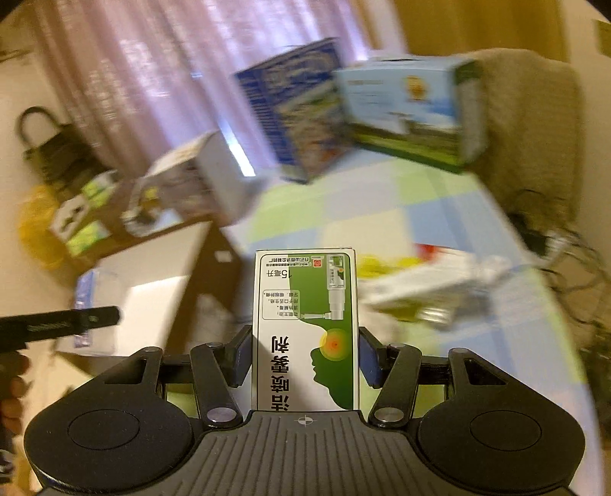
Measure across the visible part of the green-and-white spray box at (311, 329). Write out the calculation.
Physical size ≈ 4.8 cm
Edges: (253, 330), (357, 329)
Size in pixels = √((357 - 253)² + (330 - 329)²) = 104 px
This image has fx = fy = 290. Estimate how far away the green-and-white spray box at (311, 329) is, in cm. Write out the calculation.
Depth = focal length × physical size / size in pixels = 290 × 4.8 / 104 = 13.4 cm
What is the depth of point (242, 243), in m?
0.543
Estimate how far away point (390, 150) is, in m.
0.563
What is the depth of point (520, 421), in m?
0.045
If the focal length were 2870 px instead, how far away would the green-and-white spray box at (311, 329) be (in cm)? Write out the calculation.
Depth = focal length × physical size / size in pixels = 2870 × 4.8 / 104 = 132.5 cm
